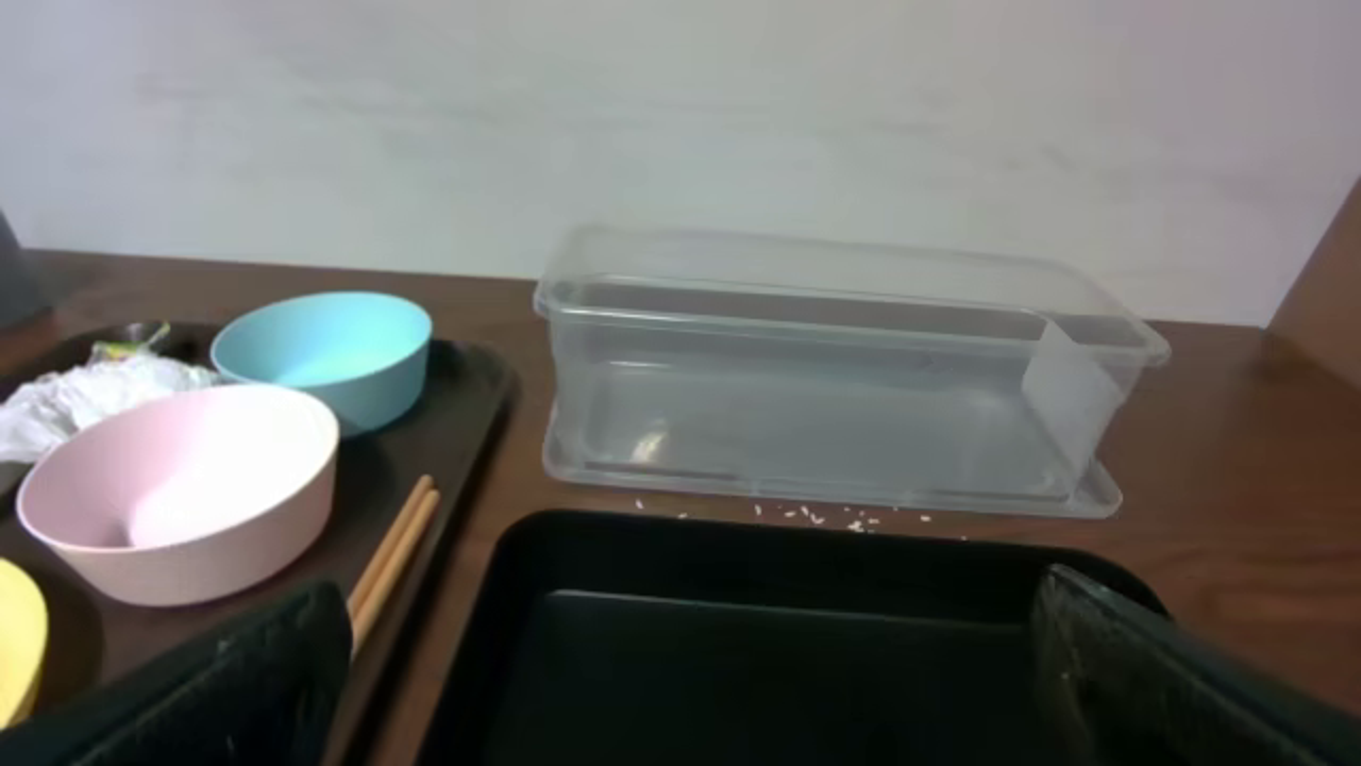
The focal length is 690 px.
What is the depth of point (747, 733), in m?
0.259
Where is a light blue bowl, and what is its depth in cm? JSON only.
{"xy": [332, 343], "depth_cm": 45.0}
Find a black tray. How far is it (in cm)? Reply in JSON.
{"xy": [683, 641], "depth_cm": 29.3}
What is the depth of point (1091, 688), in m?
0.075
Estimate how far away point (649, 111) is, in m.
0.547
